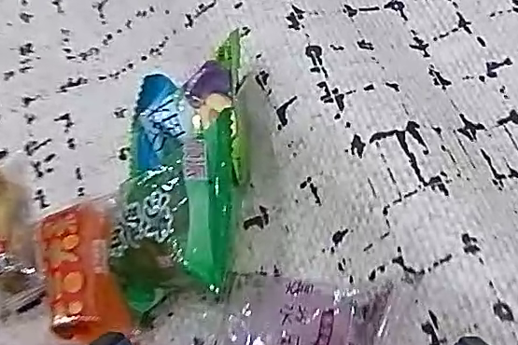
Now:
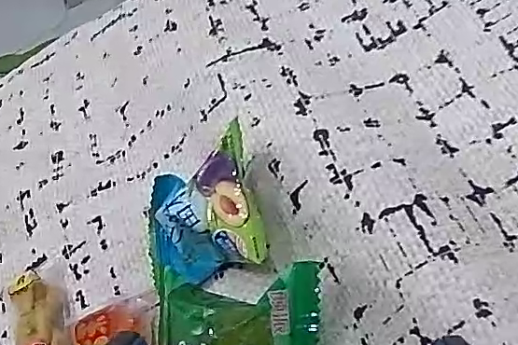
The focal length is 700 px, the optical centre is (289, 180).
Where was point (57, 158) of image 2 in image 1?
[25, 50]
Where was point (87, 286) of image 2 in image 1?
[49, 185]
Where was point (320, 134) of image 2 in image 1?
[312, 50]
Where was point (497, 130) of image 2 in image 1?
[492, 68]
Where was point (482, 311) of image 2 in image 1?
[470, 247]
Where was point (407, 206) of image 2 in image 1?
[399, 132]
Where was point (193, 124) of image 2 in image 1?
[177, 28]
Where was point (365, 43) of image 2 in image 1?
out of view
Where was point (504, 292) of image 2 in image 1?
[493, 230]
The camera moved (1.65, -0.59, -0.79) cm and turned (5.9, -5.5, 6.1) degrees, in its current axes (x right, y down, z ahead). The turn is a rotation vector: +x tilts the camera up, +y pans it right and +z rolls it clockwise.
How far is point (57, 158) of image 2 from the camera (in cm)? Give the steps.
Same point in image 1: (25, 50)
Lens distortion: too large to triangulate
Estimated depth ≈ 32.2 cm
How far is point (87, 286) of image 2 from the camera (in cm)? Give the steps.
Same point in image 1: (49, 185)
Lens distortion: too large to triangulate
Estimated depth ≈ 27.1 cm
